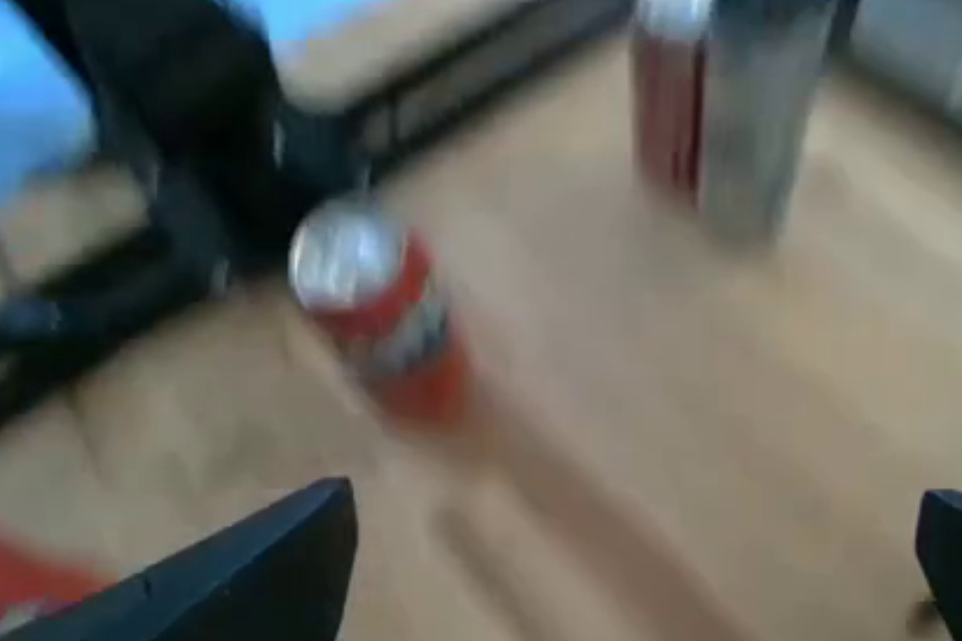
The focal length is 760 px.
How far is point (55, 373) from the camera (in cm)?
46.4
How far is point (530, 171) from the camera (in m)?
0.516
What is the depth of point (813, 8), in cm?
34.0
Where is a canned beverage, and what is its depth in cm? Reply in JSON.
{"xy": [368, 291], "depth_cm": 33.0}
